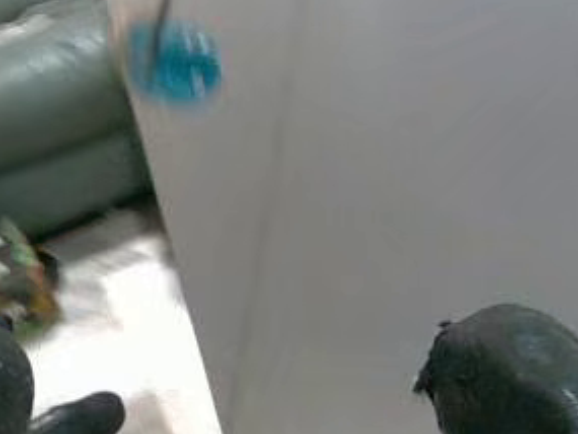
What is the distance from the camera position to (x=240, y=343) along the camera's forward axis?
2.341ft

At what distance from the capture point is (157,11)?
0.537 meters

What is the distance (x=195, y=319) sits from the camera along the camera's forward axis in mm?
715

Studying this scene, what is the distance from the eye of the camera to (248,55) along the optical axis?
1.763 ft

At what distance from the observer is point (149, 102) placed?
1.919 feet

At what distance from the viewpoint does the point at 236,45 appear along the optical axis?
0.536 metres
